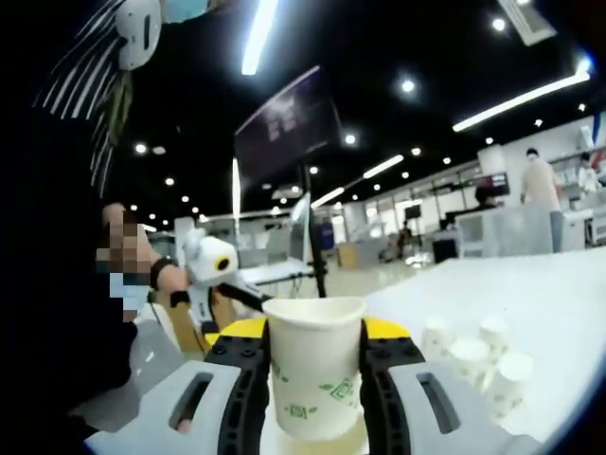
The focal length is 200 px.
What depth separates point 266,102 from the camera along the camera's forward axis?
737mm

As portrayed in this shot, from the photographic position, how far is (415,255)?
15.324ft

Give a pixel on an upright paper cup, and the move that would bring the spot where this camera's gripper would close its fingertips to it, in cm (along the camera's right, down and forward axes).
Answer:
(313, 365), offset (-1.1, 0.5, -5.1)

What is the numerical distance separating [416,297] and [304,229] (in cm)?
44.2

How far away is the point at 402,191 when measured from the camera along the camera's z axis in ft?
17.26

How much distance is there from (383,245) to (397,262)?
57.3cm

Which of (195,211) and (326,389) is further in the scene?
(195,211)

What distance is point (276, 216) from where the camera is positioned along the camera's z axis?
618.9cm

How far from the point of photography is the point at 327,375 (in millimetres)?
76

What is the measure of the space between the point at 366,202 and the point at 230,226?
413.6 cm

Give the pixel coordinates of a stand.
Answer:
[314, 244]

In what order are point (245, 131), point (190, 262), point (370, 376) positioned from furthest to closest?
point (245, 131), point (190, 262), point (370, 376)

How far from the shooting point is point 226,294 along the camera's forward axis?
0.997 feet

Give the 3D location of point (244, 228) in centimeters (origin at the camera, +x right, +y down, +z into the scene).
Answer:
(-210.7, -6.9, 591.9)

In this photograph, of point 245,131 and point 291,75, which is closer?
point 245,131

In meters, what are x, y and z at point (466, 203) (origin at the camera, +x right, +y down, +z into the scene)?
(4.057, -0.740, 4.182)

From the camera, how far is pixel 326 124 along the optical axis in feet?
1.87

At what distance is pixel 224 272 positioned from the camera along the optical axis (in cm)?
26.4

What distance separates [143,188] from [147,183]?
27.1cm
